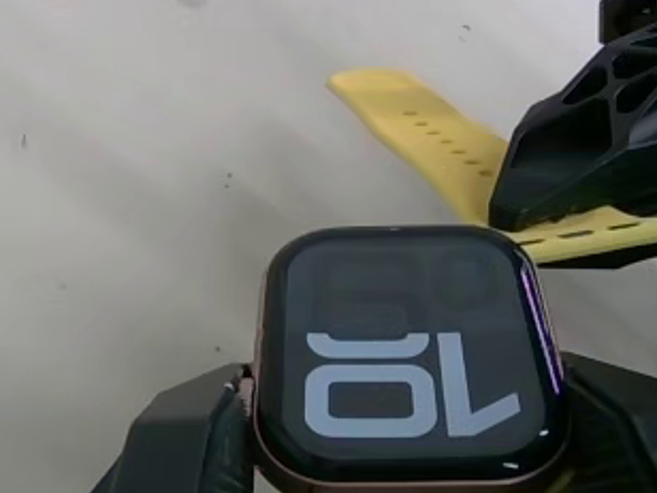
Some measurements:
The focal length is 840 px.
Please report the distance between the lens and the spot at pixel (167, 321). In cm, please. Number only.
17.8
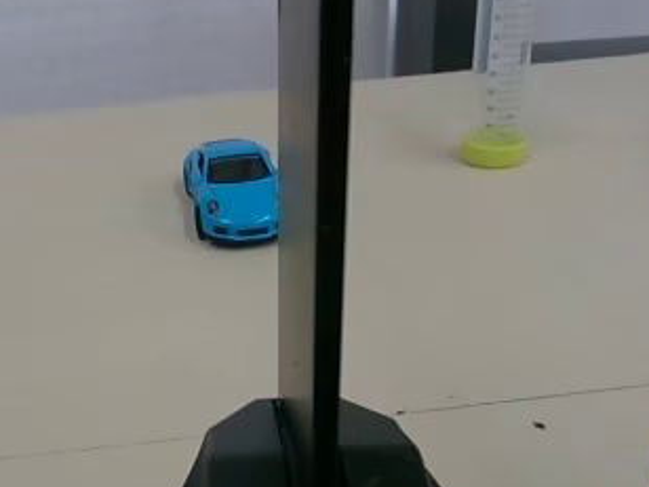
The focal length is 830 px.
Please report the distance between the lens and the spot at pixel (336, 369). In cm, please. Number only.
6.7
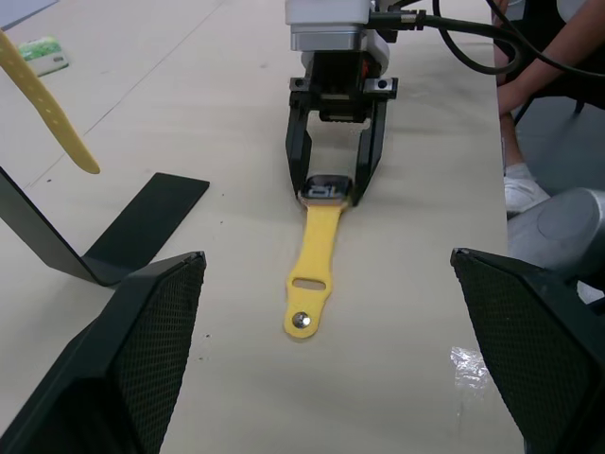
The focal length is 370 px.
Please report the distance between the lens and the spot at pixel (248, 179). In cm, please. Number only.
30.2
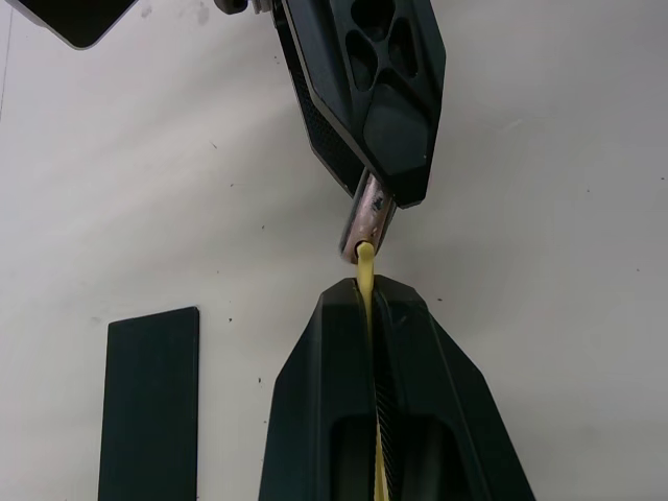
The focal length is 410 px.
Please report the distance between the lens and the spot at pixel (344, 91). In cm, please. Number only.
7.6
